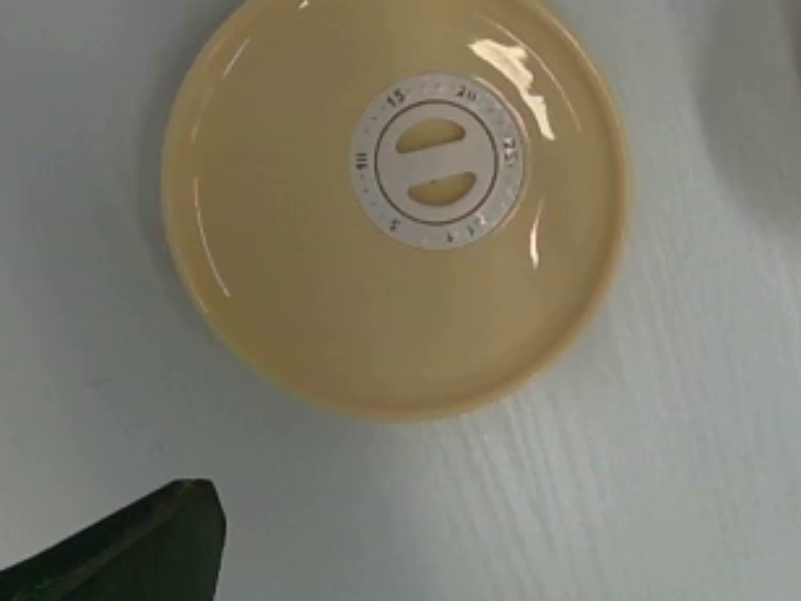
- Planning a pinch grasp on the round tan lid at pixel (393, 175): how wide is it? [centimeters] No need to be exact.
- about 11cm
